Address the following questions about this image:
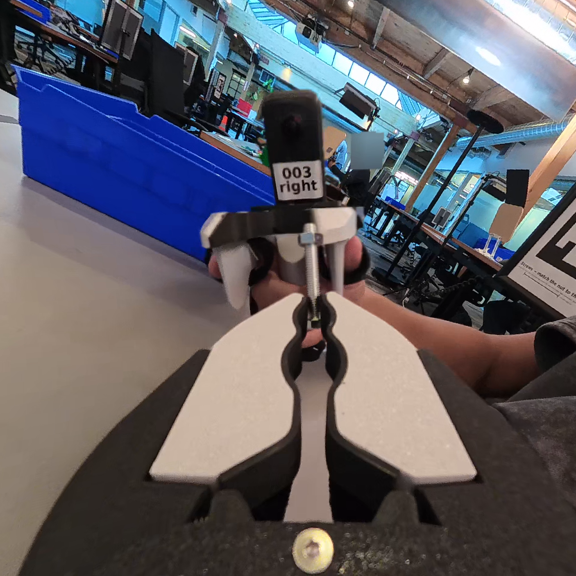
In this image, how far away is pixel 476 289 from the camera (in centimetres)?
326.1

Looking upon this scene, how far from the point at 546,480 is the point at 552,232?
0.839 m

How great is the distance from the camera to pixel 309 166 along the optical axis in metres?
0.278

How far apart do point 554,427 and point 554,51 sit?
15.557 ft

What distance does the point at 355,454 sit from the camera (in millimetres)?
63

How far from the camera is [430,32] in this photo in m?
3.717

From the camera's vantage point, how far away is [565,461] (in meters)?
0.198

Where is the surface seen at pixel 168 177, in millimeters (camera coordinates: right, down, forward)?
(-122, -113, 378)

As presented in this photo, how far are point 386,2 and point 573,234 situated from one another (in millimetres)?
4141

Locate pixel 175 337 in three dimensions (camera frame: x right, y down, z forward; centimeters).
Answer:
(-8.7, 4.2, 27.0)

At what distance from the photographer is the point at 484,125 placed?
10.751ft

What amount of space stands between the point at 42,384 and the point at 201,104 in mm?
5317

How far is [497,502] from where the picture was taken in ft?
0.169

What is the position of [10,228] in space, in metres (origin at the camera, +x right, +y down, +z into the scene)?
(-0.230, -0.046, 0.309)

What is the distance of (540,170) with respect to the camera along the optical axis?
3.576 meters

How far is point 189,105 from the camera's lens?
4.446 m

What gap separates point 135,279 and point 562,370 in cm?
41.2

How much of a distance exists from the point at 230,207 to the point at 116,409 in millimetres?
246
